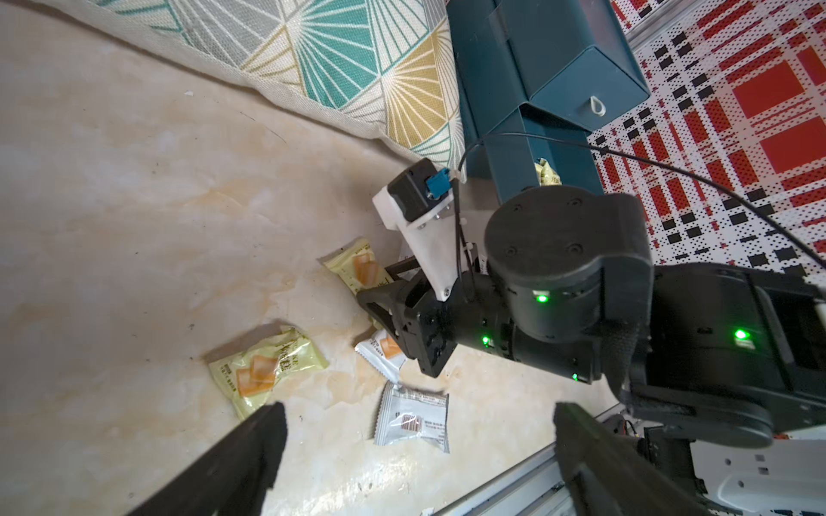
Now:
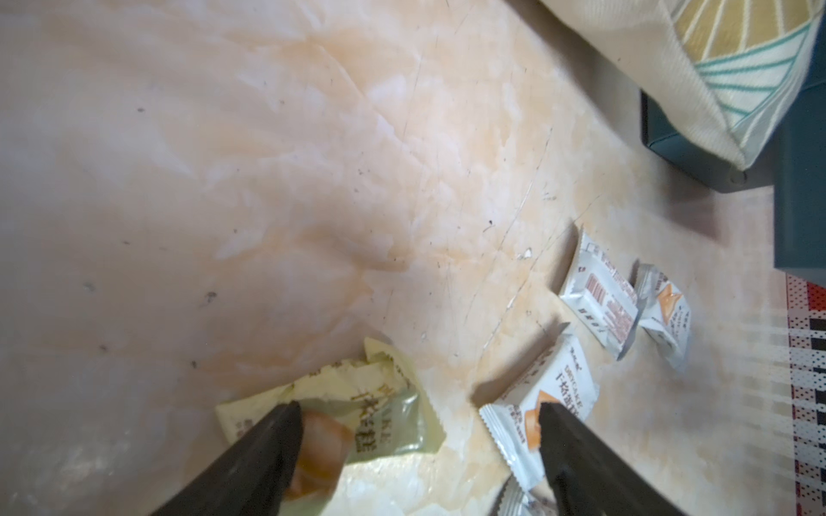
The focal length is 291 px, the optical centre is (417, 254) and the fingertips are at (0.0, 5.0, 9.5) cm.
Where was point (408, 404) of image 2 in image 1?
[305, 346]
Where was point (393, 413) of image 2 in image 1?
[296, 350]
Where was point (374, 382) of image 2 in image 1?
[285, 340]
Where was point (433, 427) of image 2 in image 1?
[321, 355]
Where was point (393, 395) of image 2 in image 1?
[296, 343]
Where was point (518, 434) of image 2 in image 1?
[377, 351]
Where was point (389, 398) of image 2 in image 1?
[294, 345]
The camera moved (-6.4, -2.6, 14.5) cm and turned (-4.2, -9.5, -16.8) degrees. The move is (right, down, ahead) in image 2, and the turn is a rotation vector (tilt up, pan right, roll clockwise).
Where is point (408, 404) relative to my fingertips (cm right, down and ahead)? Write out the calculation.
In image 1: (305, 346)
Lens distortion: small
Without the rotation = (305, 346) rotated by (4.2, 9.5, 16.8) degrees = (341, 292)
Disparity in y = 292 − 404 = -112 px
Pixels from centre = 292 − 254 = 38 px
Depth = (focal length × move down − pixels from centre × move ahead) ÷ disparity = (291 × (-2.6) − 38 × 14.5) ÷ (-112) = (-756.6 − 551) ÷ (-112) = -1307.6 ÷ (-112) = 11.7 cm
Right of the camera ≈ -0.3 cm
Down from the camera ≈ 5.6 cm
Offset = (right, down, depth) − fingertips = (-0.3, 5.6, 11.7) − (0.0, 5.0, 9.5) = (-0.3, 0.6, 2.2) cm
If I closed now, would that point be between the fingertips? no
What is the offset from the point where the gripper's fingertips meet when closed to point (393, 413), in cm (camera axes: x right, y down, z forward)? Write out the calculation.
In image 1: (296, 350)
Lens distortion: small
Without the rotation = (296, 350) rotated by (4.2, 9.5, 16.8) degrees = (333, 293)
Disparity in y = 293 − 413 = -120 px
Pixels from centre = 293 − 254 = 39 px
Depth = (focal length × move down − pixels from centre × move ahead) ÷ disparity = (291 × (-2.6) − 39 × 14.5) ÷ (-120) = (-756.6 − 565.5) ÷ (-120) = -1322.1 ÷ (-120) = 11.0 cm
Right of the camera ≈ -0.9 cm
Down from the camera ≈ 5.6 cm
Offset = (right, down, depth) − fingertips = (-0.9, 5.6, 11.0) − (0.0, 5.0, 9.5) = (-0.9, 0.6, 1.5) cm
If I closed now, would that point be between the fingertips? maybe
